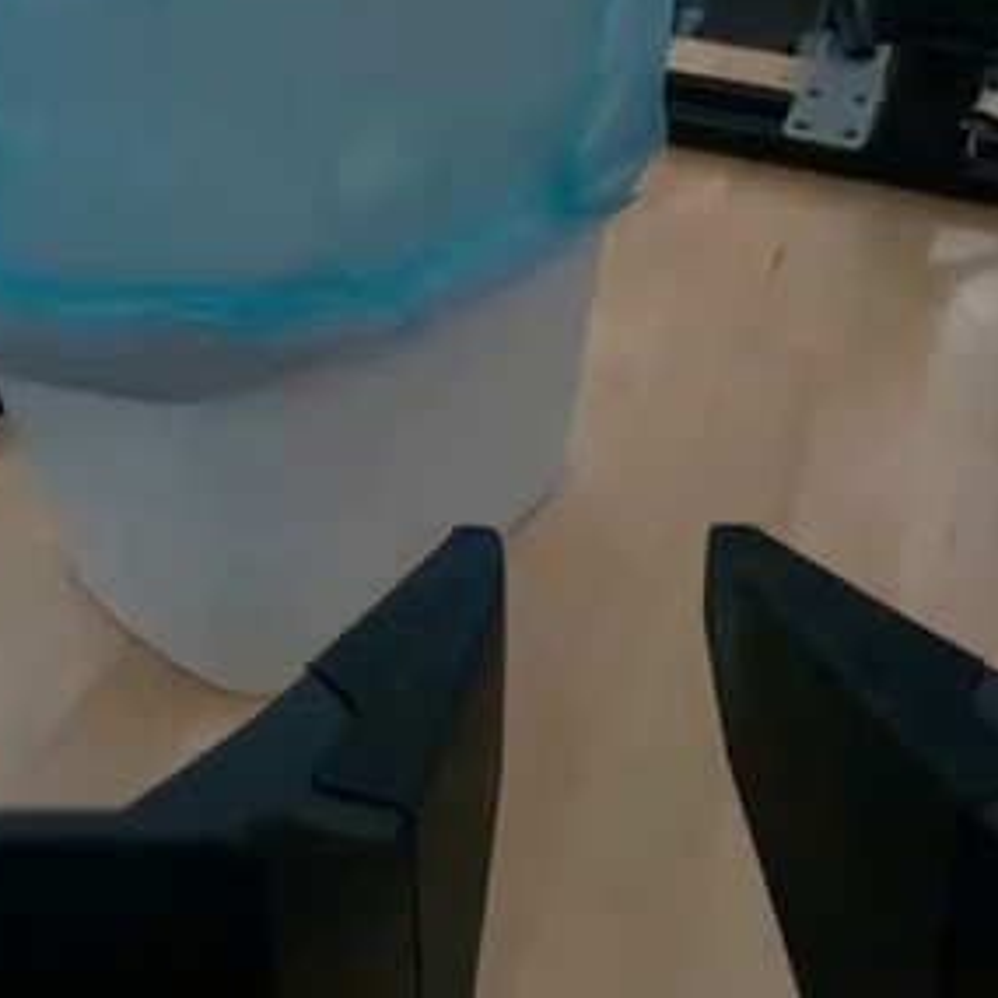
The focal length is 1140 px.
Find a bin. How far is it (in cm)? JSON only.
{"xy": [334, 495], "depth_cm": 34.4}
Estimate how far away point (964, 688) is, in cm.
7.2
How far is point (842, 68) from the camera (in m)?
0.742
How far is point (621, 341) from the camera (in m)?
0.558
